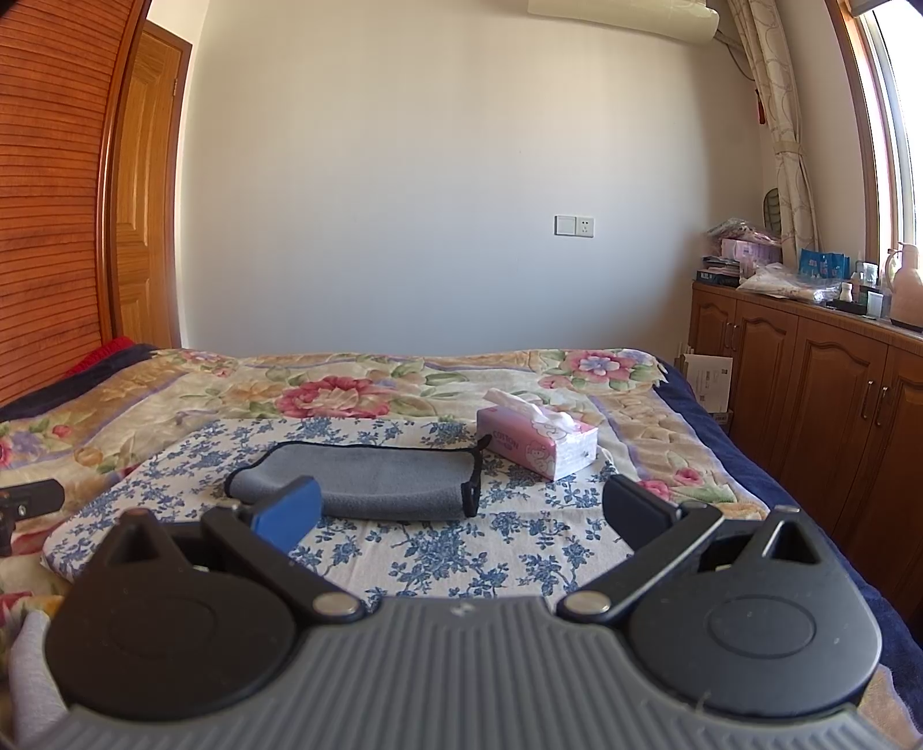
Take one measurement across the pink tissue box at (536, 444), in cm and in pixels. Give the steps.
Real span ≈ 15.9 cm
Opposite edges: (478, 434), (595, 456)
Span in pixels = √((595 - 478)² + (456 - 434)²) = 119 px
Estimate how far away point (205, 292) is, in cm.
171.4
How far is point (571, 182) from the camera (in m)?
1.543
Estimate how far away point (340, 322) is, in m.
1.738
